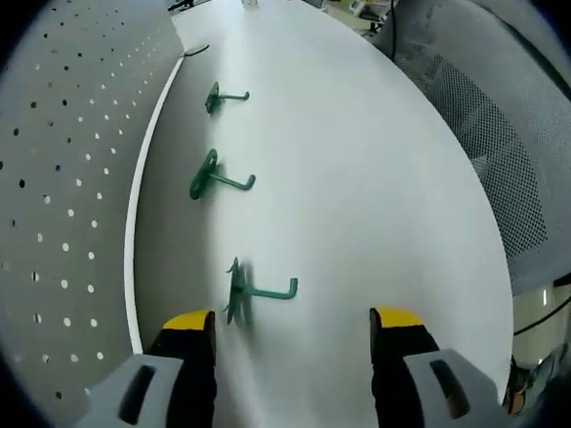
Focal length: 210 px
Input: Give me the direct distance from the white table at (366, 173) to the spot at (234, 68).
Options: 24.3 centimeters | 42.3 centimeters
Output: 24.3 centimeters
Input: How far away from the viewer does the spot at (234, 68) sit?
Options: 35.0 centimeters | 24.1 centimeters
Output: 24.1 centimeters
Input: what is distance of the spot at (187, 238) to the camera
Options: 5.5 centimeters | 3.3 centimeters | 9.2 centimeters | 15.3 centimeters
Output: 15.3 centimeters
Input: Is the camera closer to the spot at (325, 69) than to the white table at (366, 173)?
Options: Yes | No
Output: No
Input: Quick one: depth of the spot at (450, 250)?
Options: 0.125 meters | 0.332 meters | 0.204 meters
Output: 0.125 meters
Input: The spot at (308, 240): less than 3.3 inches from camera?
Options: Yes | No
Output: No
